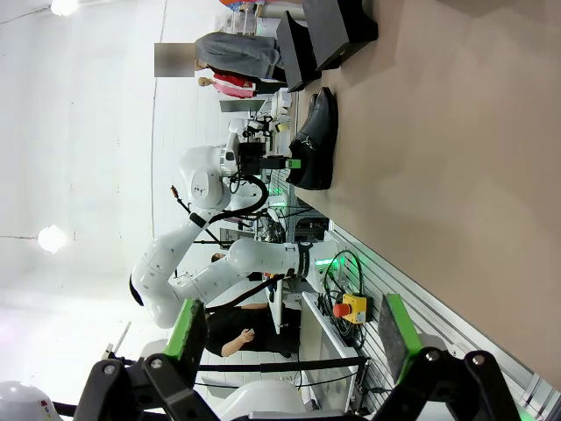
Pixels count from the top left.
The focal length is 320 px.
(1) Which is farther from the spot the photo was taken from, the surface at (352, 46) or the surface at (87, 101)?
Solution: the surface at (87, 101)
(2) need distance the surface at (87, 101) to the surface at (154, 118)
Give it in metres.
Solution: 1.11 m
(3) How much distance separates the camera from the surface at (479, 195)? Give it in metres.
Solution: 0.30 m
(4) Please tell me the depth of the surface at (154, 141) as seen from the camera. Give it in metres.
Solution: 4.20 m
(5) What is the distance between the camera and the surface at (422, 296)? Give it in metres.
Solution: 0.61 m
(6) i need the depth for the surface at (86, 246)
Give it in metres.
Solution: 4.11 m
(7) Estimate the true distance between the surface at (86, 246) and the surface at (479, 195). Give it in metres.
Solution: 4.95 m
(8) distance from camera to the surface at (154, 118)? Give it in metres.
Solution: 4.15 m
